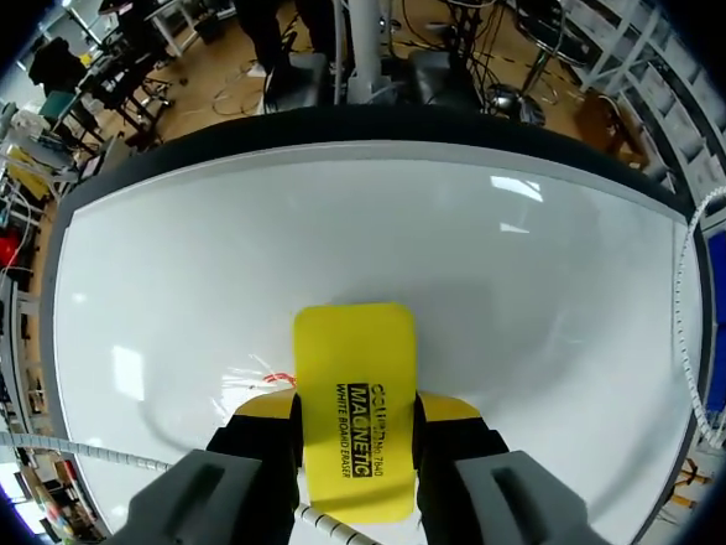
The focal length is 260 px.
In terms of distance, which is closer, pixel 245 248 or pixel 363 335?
pixel 363 335

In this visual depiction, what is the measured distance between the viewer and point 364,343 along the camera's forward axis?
0.09 metres

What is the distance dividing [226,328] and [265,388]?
4.2cm

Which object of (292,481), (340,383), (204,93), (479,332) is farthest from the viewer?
(204,93)

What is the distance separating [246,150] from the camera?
162mm

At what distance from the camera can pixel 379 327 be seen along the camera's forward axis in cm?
9.4

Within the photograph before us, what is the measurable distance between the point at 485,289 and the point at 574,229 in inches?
3.55

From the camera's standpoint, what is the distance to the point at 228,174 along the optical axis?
0.16m

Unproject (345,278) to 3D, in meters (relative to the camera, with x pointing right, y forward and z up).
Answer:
(-0.009, 0.139, -0.003)

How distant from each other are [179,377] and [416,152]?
214 mm

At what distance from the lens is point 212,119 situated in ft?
3.92

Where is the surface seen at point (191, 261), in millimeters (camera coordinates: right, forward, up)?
(-115, 147, 8)

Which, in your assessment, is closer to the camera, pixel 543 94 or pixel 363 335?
pixel 363 335

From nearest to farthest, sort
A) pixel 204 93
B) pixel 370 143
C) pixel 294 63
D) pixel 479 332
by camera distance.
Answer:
pixel 479 332 < pixel 370 143 < pixel 294 63 < pixel 204 93

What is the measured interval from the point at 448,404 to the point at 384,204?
10.9 centimetres

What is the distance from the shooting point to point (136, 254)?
0.15 metres

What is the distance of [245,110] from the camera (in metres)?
1.17

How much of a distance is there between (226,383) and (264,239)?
90 millimetres

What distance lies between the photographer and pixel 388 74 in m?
0.75

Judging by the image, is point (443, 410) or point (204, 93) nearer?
point (443, 410)

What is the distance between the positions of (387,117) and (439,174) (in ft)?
0.19

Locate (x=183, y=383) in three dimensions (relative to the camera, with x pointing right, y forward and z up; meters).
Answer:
(-0.118, 0.131, -0.072)

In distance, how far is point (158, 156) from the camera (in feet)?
0.57
